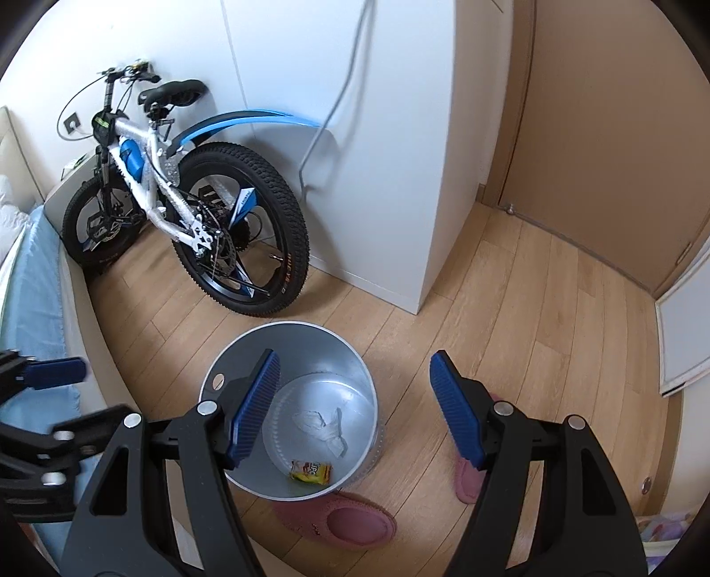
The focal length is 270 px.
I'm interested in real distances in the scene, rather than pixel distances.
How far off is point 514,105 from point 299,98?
2.027ft

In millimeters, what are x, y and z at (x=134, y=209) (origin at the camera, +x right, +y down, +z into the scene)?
(-943, -327, 854)

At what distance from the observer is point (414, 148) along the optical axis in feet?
1.08

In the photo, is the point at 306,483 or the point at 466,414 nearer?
the point at 466,414

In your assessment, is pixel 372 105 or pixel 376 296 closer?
pixel 372 105

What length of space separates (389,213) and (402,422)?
1.324 ft

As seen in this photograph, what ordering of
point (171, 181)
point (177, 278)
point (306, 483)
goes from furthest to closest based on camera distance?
point (177, 278) > point (171, 181) > point (306, 483)

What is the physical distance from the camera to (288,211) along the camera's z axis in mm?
460

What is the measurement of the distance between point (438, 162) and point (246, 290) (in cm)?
52.0

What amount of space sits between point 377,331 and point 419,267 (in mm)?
192

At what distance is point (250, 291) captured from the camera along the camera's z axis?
0.63 m

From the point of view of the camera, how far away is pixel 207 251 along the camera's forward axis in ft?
1.67

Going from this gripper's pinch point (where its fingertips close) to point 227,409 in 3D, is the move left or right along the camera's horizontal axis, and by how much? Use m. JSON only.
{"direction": "left", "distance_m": 0.042}

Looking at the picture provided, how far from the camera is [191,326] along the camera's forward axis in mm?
667

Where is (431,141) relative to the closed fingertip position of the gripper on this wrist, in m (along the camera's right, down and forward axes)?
(0.098, -0.222, 0.179)

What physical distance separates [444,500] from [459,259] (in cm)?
61.0

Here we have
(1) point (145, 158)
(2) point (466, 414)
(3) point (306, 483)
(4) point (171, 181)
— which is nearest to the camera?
(2) point (466, 414)

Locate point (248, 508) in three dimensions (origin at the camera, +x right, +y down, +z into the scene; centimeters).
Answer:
(-21.9, 46.1, 39.2)

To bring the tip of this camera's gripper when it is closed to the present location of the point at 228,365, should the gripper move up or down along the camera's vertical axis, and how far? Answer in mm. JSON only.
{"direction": "down", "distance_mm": 70}

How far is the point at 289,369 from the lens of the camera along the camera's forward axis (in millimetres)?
483

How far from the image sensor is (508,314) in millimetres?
615

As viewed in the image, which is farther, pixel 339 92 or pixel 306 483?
pixel 306 483

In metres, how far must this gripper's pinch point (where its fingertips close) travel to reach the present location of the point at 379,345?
0.49

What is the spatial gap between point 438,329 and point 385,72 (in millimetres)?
531

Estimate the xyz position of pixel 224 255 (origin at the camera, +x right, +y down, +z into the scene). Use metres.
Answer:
(-0.267, -0.062, 0.514)

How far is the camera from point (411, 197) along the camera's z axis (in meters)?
0.40

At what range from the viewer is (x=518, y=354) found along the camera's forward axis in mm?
551
